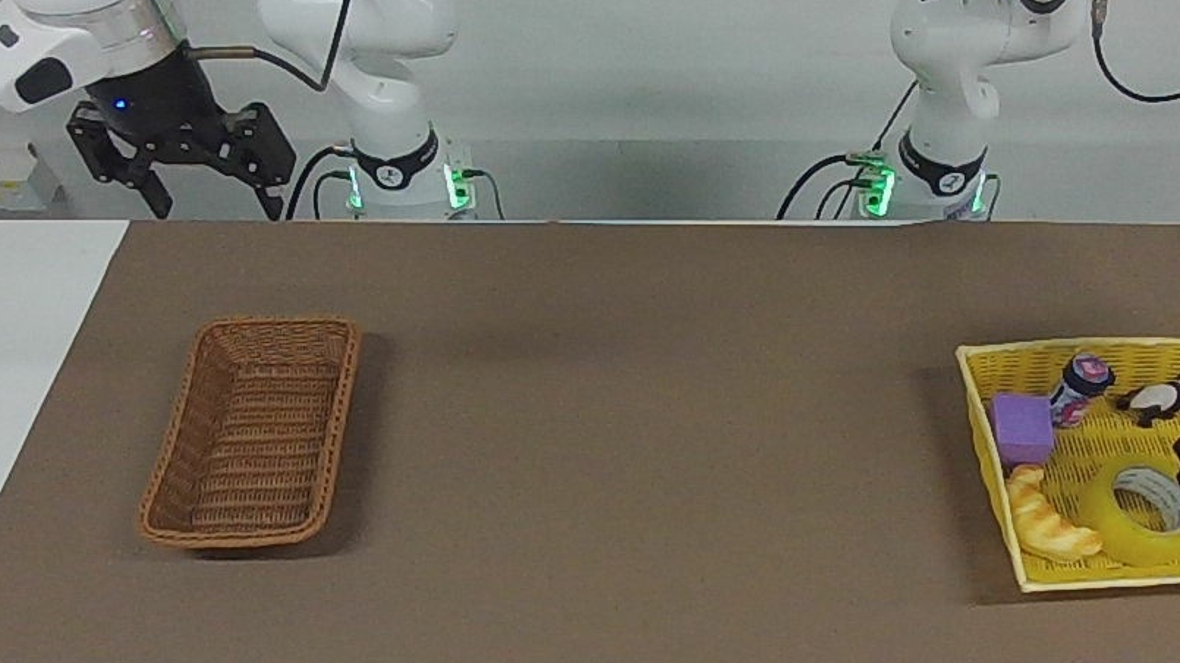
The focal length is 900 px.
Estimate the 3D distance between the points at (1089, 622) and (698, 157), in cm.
132.4
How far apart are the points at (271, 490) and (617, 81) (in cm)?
114.6
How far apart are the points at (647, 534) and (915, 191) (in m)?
0.709
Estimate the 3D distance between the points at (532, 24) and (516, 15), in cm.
3.4
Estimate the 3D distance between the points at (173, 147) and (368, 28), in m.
0.527
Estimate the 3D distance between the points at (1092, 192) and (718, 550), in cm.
156.4
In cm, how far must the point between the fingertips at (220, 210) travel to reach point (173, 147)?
8.2
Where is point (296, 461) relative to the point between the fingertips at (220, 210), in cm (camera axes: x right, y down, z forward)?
-4.1, 22.6, 26.3
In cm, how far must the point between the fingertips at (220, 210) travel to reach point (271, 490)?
35.7
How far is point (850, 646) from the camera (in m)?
0.899
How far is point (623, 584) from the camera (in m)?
0.934
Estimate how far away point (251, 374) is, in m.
1.070
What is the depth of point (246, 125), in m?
0.643
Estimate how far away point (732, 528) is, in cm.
97.2
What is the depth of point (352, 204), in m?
1.374
